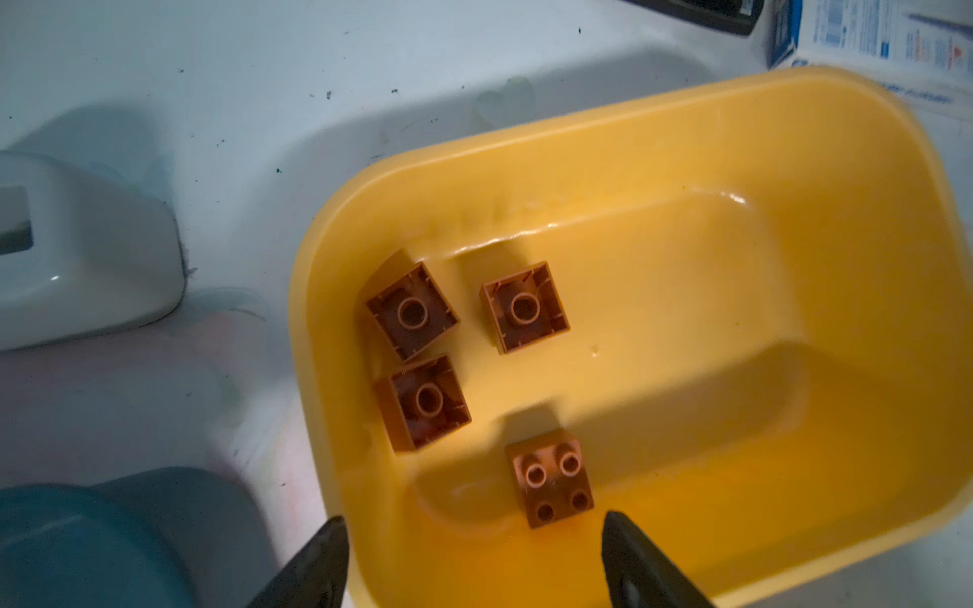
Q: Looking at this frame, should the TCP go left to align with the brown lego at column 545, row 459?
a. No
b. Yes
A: a. No
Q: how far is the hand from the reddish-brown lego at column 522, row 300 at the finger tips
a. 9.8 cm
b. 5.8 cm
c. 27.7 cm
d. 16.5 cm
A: a. 9.8 cm
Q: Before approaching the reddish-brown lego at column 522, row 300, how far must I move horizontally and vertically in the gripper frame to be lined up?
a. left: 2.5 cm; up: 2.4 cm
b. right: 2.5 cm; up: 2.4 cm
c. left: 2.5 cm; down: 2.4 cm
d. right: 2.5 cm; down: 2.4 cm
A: b. right: 2.5 cm; up: 2.4 cm
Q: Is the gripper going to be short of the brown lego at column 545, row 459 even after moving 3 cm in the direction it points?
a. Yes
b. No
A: a. Yes
